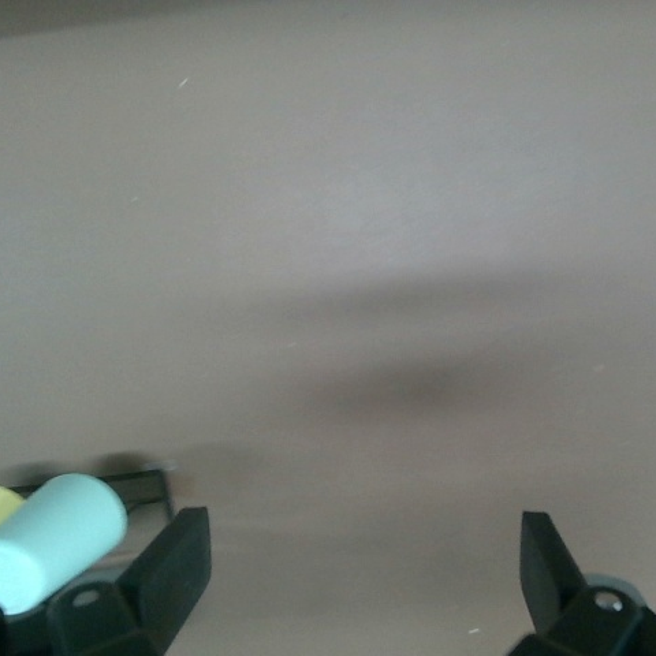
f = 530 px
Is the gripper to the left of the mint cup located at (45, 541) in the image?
no

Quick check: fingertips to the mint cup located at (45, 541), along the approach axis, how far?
approximately 20.1 centimetres

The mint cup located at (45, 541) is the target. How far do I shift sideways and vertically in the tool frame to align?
24.4 centimetres to the left, 11.6 centimetres down

